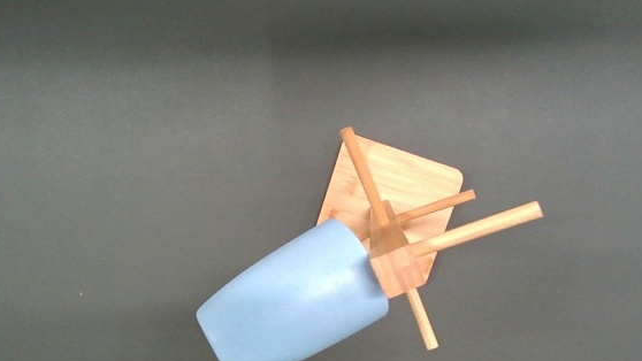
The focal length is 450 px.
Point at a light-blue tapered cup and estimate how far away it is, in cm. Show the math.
Pixel: (314, 292)
Endpoints: (266, 257), (317, 352)
Size in the image = √((317 − 266)² + (352 − 257)²) = 108 px
Physical size ≈ 6.9 cm
Depth = focal length × physical size / size in the image = 450 × 6.9 / 108 = 28.8 cm
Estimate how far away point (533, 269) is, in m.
0.596
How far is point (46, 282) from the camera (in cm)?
61.8
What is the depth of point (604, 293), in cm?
59.8
